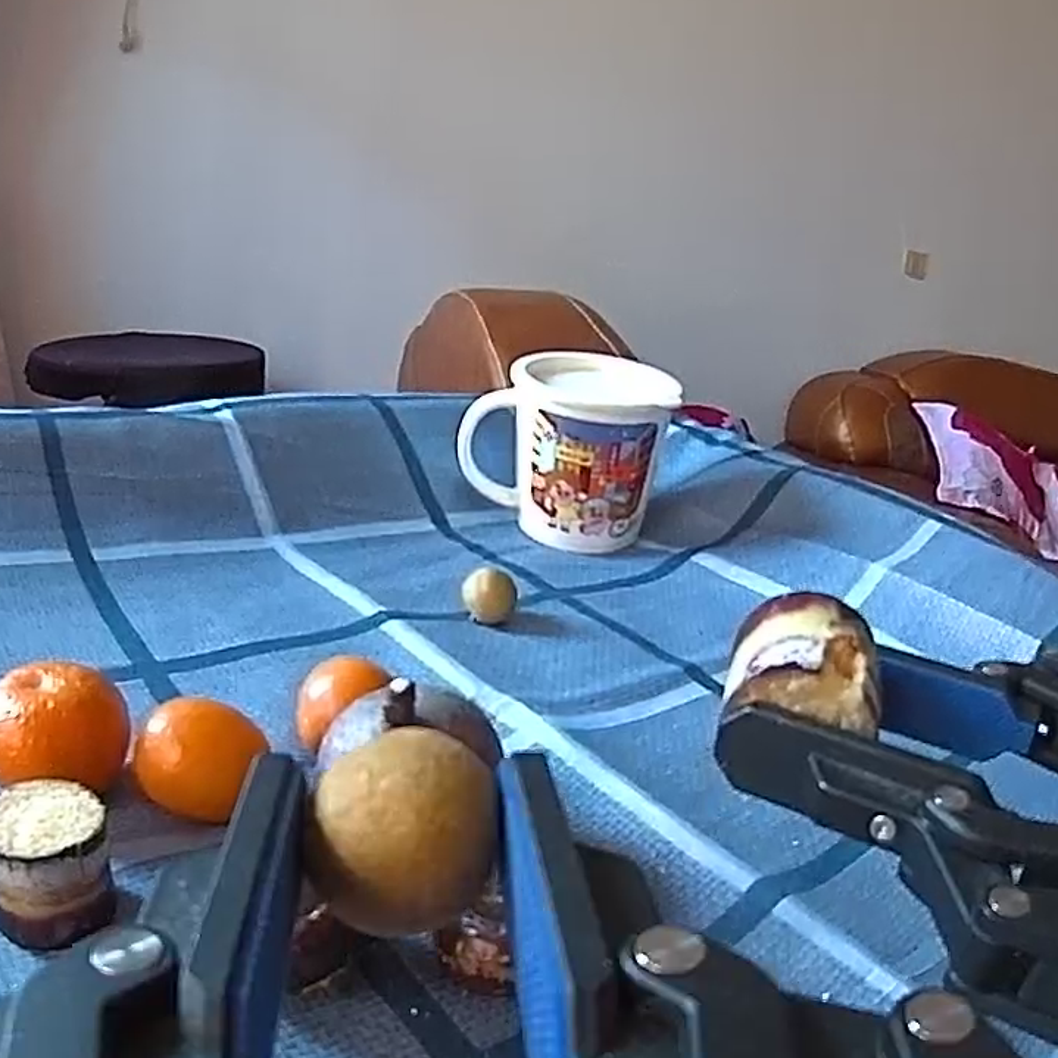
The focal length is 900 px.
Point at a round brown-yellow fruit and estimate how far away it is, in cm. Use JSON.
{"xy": [405, 817], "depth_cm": 10.5}
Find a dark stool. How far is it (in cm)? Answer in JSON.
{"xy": [134, 365], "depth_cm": 202.5}
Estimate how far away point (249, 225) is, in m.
2.419
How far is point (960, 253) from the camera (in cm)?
246.7
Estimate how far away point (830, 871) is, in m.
0.239
